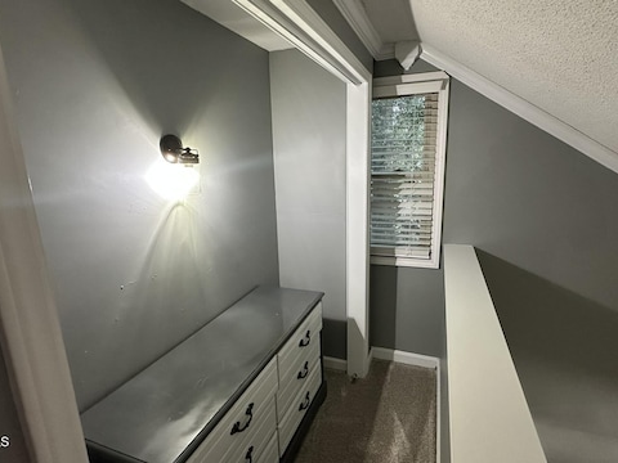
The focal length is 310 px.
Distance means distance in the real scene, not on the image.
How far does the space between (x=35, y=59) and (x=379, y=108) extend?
5.83ft

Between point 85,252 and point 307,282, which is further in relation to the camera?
point 307,282

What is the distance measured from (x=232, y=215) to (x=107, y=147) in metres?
0.78

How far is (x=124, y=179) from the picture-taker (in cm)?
122

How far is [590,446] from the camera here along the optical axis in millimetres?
1988

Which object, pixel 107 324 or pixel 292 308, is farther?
pixel 292 308

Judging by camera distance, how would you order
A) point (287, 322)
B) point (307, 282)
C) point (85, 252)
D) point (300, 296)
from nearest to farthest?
point (85, 252) → point (287, 322) → point (300, 296) → point (307, 282)

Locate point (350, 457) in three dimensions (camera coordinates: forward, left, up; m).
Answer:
(1.70, -0.23, -1.23)

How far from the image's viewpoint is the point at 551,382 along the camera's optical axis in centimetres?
207

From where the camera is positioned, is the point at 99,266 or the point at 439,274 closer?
the point at 99,266

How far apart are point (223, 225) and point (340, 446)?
4.62 ft

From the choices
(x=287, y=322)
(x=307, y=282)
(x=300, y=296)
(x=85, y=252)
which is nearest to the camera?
(x=85, y=252)

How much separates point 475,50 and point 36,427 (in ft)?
5.90

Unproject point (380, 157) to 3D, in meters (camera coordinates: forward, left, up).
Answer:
(2.19, -0.51, 0.52)

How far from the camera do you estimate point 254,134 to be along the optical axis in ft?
6.60

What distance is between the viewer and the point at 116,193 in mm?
1195

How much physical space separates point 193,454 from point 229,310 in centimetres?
87

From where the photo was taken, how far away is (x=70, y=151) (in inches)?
41.1

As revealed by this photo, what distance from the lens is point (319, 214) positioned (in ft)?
7.29

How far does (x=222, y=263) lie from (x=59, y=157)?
91 centimetres

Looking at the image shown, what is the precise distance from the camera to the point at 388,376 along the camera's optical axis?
7.56 feet

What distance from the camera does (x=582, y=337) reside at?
195 cm

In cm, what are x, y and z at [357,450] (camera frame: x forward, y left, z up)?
(173, -27, -122)
